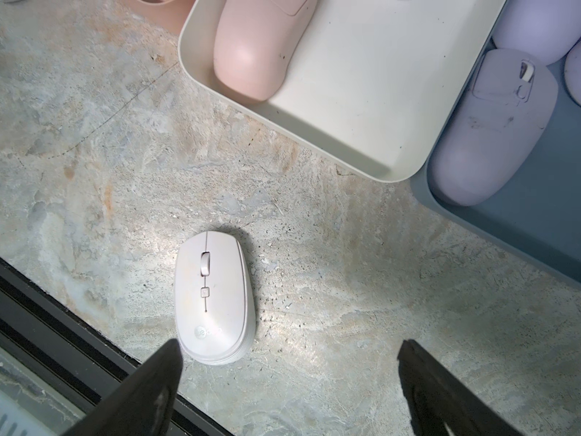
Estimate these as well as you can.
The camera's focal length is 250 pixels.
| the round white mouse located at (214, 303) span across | 0.059m |
